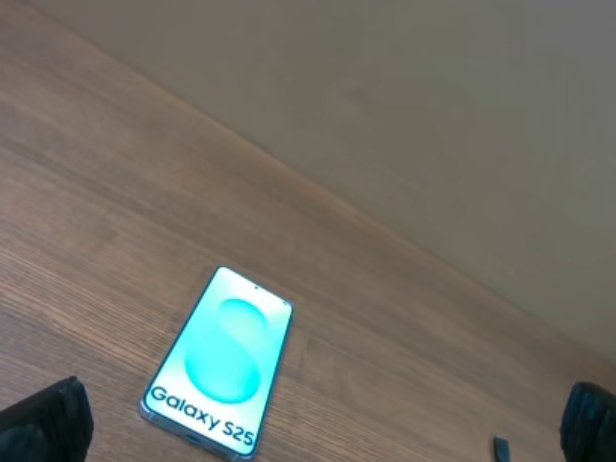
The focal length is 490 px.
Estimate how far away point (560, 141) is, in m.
0.59
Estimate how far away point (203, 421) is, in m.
0.27
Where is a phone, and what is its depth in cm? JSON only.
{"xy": [207, 393], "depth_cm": 28.1}
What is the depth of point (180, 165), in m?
0.47
